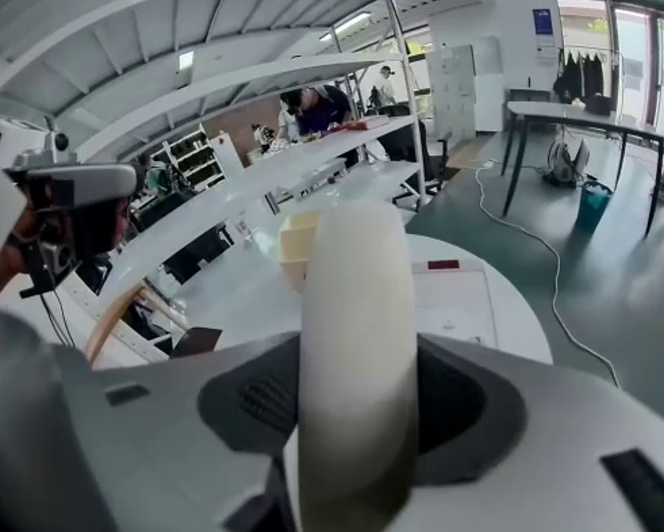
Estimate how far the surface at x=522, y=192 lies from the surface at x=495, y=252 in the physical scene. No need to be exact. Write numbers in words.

three feet

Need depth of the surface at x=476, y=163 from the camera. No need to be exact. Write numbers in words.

six feet

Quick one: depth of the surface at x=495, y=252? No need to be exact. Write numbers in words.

three feet

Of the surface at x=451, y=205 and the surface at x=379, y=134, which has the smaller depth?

the surface at x=379, y=134

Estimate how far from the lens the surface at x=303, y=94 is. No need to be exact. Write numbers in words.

four feet

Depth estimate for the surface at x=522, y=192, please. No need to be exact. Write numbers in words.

four feet

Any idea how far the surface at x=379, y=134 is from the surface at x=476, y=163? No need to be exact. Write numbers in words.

five feet

